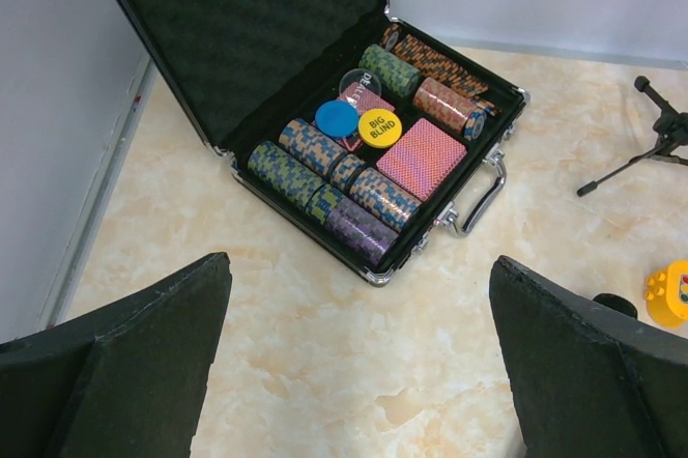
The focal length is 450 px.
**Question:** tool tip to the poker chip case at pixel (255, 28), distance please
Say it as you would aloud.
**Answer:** Three hundred sixty-four millimetres.

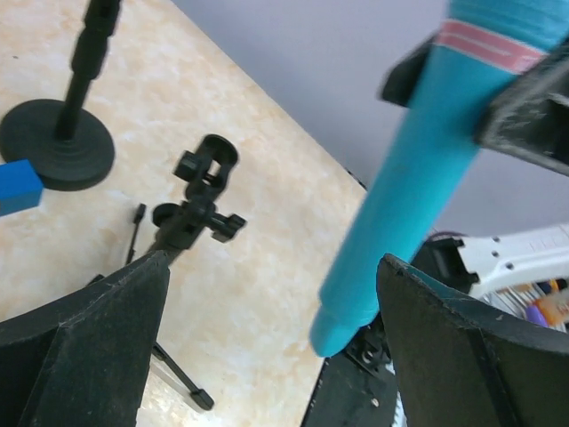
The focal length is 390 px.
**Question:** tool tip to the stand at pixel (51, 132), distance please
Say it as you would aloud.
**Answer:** Three hundred thirty-six millimetres.

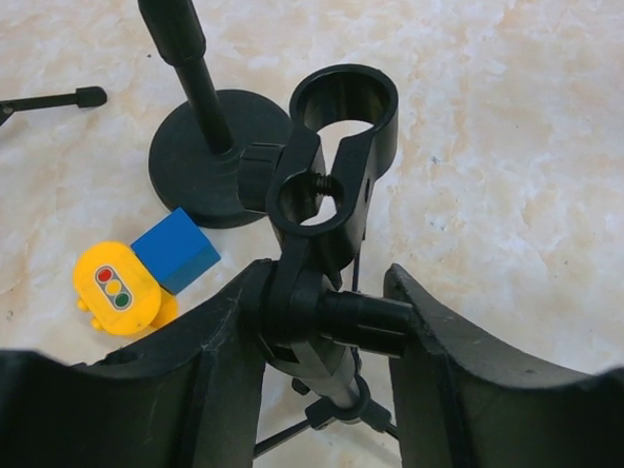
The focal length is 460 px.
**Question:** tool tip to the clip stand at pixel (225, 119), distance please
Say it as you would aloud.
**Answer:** One hundred eighty millimetres.

